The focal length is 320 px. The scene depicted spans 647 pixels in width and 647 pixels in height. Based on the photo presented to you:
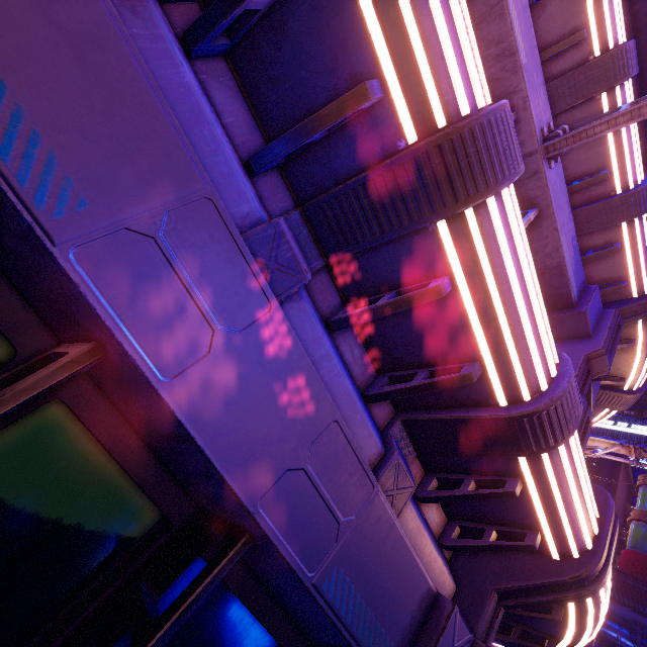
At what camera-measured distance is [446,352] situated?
231cm

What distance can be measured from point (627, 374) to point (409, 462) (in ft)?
19.6

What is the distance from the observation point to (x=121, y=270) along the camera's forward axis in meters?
1.19

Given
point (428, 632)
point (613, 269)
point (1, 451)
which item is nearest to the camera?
point (1, 451)

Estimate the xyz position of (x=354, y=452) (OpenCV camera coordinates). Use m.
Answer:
(0.18, 0.75, 1.88)

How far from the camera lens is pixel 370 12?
1.54 metres

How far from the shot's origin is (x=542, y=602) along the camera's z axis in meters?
2.85

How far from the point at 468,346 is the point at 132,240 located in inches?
80.0

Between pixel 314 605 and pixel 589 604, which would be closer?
pixel 314 605

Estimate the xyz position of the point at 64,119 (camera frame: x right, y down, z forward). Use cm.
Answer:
(-88, -69, 110)

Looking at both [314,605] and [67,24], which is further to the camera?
[314,605]

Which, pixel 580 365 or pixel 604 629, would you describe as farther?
pixel 604 629

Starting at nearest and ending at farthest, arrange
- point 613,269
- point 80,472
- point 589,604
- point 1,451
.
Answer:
point 1,451, point 80,472, point 589,604, point 613,269

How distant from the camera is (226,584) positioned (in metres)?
2.04

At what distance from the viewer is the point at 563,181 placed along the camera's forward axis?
4301mm

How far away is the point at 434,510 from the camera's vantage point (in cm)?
311

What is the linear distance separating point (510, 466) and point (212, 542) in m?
2.25

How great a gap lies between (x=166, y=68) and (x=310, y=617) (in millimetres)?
3074

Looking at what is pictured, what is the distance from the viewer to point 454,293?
6.80 ft

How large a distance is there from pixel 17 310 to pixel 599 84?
21.5 ft

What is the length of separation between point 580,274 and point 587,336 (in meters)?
0.90

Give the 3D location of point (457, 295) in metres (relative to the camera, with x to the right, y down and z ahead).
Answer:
(0.86, -0.18, 2.07)

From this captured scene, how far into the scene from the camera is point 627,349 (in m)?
5.81
